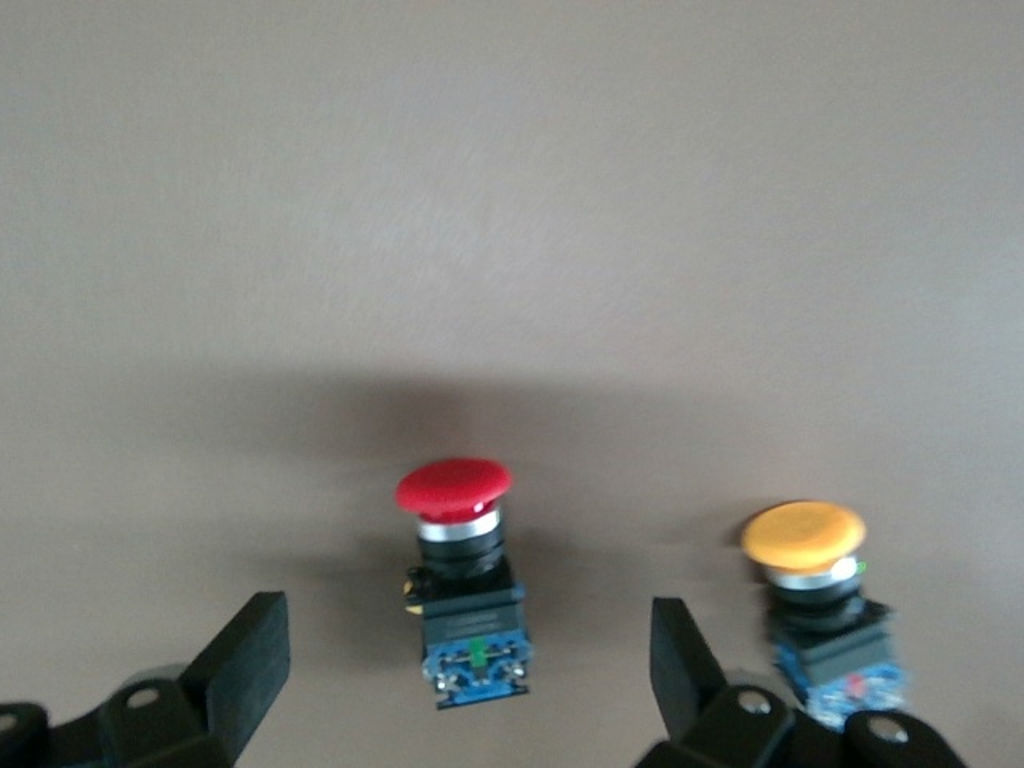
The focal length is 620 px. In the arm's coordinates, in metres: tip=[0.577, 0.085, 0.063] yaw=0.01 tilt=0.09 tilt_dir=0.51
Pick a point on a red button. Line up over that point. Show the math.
Red button: at (450, 492)
Going straight down, the gripper lands at: (471, 557)
Gap right in the picture: about -0.007 m
Gap up in the picture: about 0.022 m
Picture right, in the arm's axes = (cos(yaw), sin(yaw)) = (cos(0.01), sin(0.01)) = (1.000, 0.010)
Picture up, in the arm's axes = (-sin(yaw), cos(yaw)) = (-0.010, 1.000)
Move = gap right * picture right + gap up * picture up = -0.007 * (1.000, 0.010) + 0.022 * (-0.010, 1.000) = (-0.007, 0.022) m
Target = tip + move = (0.577, 0.085) + (-0.007, 0.022) = (0.570, 0.107) m
Length of the move = sqrt((-0.007)^2 + 0.022^2) = 0.023 m
Lined up to begin with (within 0.02 m)? 0.023 >= 0.02, so no
